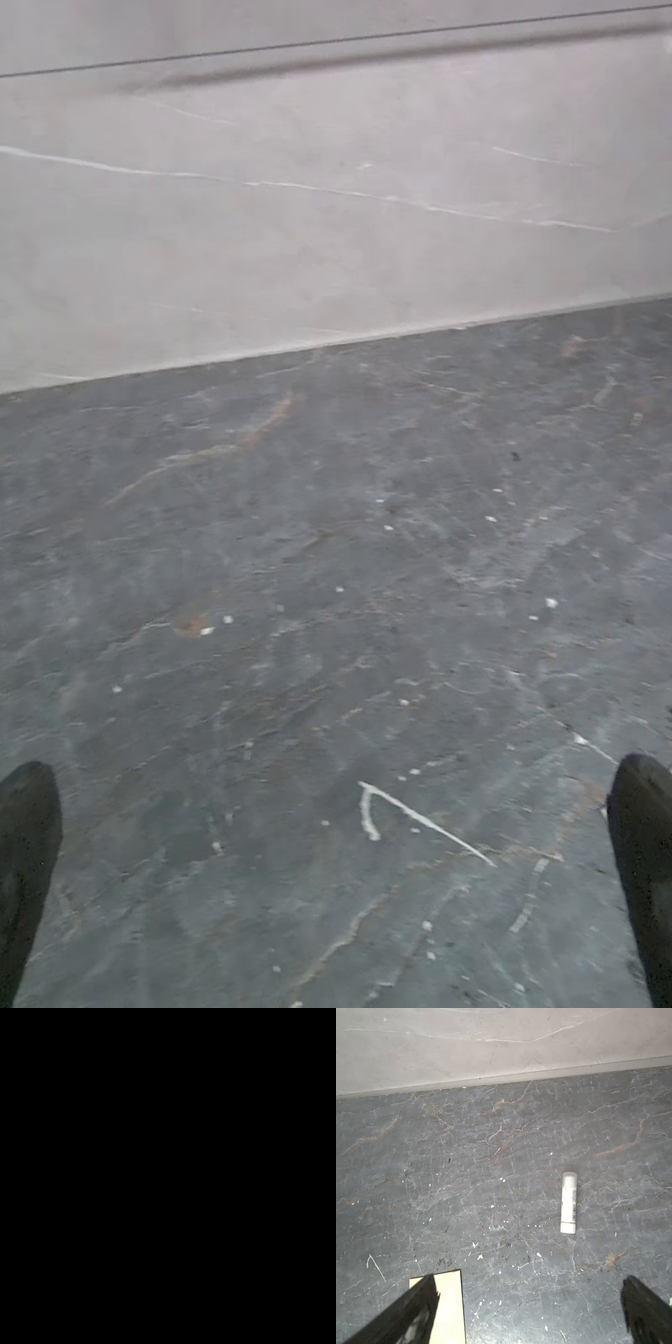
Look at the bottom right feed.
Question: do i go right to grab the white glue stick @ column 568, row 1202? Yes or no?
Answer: Yes.

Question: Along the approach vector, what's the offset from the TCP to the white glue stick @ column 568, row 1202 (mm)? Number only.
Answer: 217

